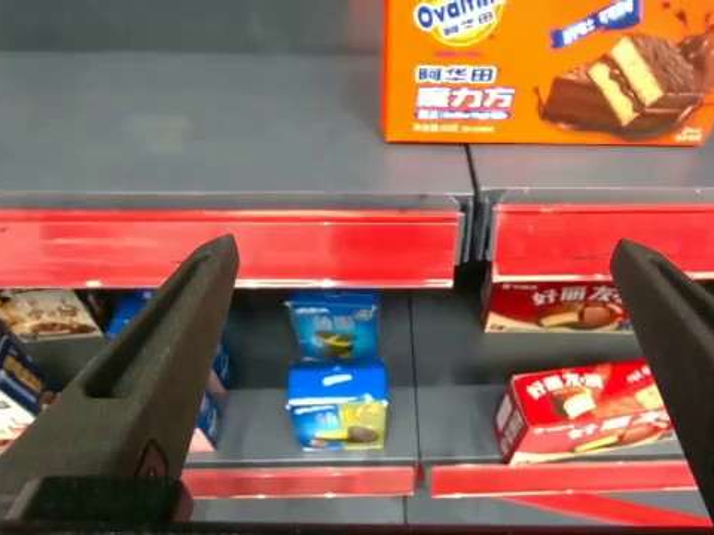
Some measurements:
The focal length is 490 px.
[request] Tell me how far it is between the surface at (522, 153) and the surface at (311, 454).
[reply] 42.7 centimeters
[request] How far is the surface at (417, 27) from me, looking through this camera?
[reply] 21.6 centimeters
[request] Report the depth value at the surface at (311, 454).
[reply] 55.4 centimeters
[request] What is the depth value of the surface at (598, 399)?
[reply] 47.7 centimeters
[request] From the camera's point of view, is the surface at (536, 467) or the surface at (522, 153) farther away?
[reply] the surface at (536, 467)
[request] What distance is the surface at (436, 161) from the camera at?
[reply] 25.4 centimeters
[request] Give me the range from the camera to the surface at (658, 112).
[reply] 23.9 centimeters
